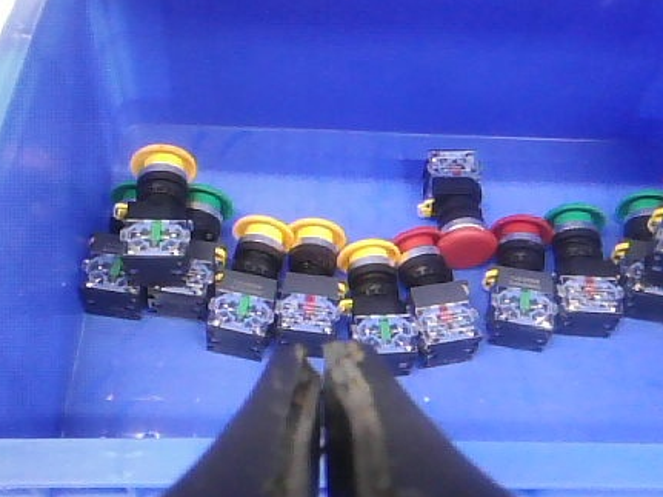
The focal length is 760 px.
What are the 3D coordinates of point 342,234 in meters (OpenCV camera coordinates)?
(0.006, -0.008, 0.454)

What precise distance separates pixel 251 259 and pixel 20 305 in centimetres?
13.8

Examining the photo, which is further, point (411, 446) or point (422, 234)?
point (422, 234)

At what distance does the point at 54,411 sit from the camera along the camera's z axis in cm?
38.1

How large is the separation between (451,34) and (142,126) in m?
0.22

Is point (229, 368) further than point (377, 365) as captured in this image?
Yes

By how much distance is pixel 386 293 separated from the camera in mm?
432

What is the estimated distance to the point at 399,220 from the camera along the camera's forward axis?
1.634ft

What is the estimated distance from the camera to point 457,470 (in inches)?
3.05

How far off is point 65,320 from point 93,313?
0.116 ft

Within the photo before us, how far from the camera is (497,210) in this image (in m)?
0.51

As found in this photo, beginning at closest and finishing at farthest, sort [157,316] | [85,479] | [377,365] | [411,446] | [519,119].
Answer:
1. [411,446]
2. [377,365]
3. [85,479]
4. [157,316]
5. [519,119]

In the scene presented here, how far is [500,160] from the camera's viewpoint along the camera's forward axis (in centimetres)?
53.8

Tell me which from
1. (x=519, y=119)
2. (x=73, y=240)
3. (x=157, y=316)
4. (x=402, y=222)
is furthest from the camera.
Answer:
(x=519, y=119)

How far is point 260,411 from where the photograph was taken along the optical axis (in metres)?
0.09

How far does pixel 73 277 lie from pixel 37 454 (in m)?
0.20

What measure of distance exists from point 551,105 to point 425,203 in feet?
0.40

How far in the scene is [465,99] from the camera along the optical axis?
520 mm

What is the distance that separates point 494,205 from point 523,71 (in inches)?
3.55

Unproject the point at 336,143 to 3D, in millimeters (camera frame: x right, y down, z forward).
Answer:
(3, -74, 534)

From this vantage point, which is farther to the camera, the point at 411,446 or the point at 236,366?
the point at 236,366

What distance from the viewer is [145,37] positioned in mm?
470

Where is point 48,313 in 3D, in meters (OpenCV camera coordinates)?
(-0.137, 0.031, 0.369)
